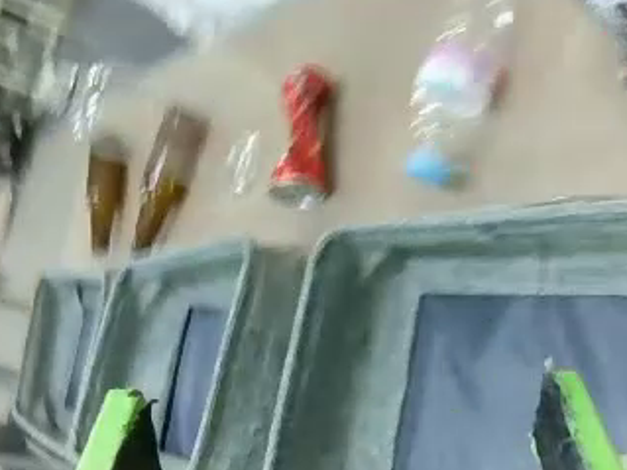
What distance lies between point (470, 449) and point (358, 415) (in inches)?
3.91

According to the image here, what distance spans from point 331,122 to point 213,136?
233 millimetres

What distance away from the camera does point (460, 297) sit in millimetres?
479

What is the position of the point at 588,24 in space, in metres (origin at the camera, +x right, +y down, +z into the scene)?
(0.196, -0.149, 0.466)

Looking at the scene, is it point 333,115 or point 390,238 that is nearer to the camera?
point 390,238

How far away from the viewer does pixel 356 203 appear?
0.610m

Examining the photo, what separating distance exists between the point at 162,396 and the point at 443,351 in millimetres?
384

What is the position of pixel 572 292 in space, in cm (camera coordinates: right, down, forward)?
(15.6, 3.5, 41.1)

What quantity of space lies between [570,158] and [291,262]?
23.7 cm

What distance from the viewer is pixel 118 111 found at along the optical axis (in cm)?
115.6

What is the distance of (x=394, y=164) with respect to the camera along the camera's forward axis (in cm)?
58.9

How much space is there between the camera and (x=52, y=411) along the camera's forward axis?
100.5 centimetres

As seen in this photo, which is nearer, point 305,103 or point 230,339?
point 230,339

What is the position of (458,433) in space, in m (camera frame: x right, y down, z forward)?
(0.095, 0.131, 0.451)

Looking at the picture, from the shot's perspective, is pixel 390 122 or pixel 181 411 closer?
pixel 390 122

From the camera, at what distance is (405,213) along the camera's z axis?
1.833 ft

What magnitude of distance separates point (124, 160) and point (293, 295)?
590 mm

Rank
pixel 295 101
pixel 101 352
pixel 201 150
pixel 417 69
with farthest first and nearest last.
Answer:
pixel 201 150 > pixel 101 352 > pixel 295 101 > pixel 417 69

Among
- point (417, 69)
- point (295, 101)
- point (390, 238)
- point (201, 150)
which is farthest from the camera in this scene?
point (201, 150)

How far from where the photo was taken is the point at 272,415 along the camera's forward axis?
0.523 m

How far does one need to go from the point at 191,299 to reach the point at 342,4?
1.165 ft

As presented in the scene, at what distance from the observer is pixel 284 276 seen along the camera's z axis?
563 mm

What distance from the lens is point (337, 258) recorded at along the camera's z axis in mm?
500
